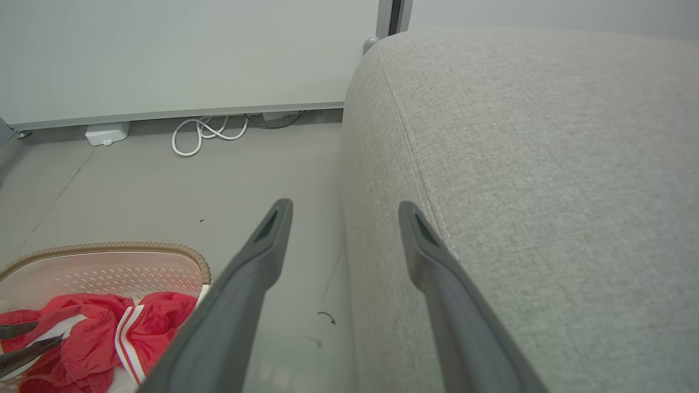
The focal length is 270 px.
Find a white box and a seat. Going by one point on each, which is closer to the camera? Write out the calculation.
White box: pixel (106, 134), depth ~ 68.5 cm
Seat: pixel (545, 164), depth ~ 15.9 cm
Comparison: 15.9 < 68.5
Closer to the camera: seat
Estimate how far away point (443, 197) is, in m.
0.166
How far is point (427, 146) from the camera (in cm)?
19.5
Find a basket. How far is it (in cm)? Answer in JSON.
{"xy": [110, 249], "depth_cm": 33.1}
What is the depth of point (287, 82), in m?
0.654
